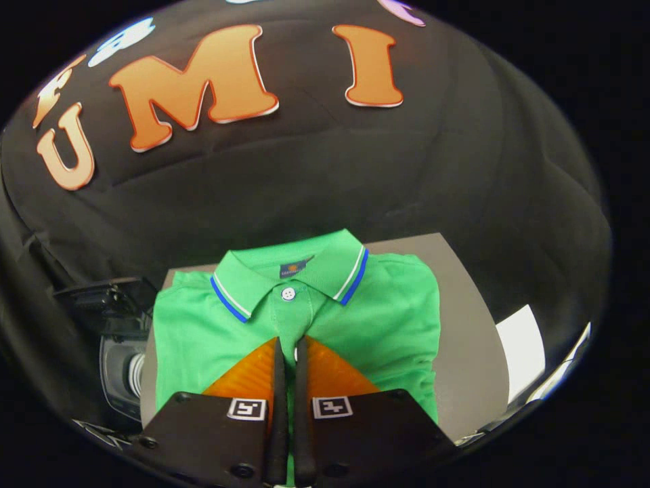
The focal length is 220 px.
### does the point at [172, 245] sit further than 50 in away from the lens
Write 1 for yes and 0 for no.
0

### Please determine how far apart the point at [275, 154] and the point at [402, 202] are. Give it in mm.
Roughly 454 mm

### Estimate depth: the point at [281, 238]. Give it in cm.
Roughly 73.7 cm

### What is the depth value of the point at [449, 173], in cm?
Roughly 66.0 cm

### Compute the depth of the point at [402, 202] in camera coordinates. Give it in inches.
Roughly 28.2 in

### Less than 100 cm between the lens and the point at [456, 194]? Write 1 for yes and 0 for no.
1

